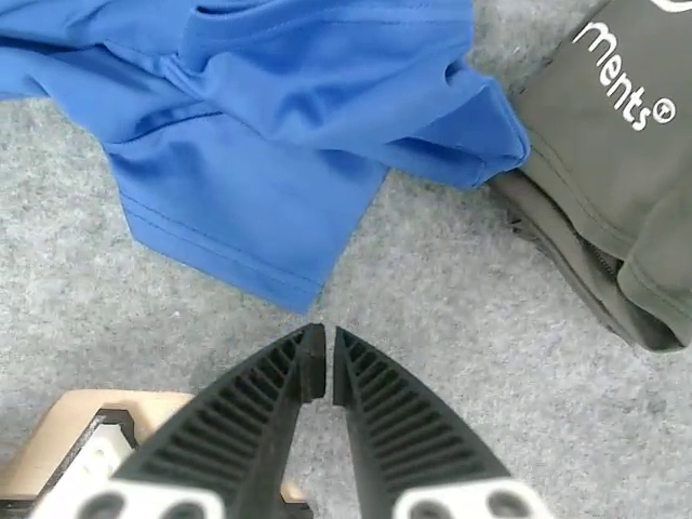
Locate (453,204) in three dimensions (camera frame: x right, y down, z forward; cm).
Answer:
(5.0, -2.9, 25.2)

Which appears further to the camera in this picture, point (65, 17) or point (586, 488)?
point (586, 488)

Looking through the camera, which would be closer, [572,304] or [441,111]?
[441,111]

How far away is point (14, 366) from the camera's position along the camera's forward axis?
23.1 cm

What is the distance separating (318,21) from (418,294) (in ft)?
0.453

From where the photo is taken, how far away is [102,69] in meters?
0.196

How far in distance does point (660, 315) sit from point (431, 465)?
0.211 metres

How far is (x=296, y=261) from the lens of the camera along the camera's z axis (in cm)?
24.0

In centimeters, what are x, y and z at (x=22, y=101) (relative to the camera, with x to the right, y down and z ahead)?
(-14.7, -7.0, 21.3)

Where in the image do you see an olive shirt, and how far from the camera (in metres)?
(606, 162), 0.240 metres

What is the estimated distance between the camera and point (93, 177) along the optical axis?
0.732 feet

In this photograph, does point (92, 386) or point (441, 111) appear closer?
point (441, 111)

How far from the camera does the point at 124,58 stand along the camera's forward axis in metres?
0.202

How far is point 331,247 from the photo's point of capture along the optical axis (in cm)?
24.3

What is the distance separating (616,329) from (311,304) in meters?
0.163

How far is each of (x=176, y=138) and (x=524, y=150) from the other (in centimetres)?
15.0

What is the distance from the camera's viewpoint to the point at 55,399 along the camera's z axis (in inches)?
9.32

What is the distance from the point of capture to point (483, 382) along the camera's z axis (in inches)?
10.69
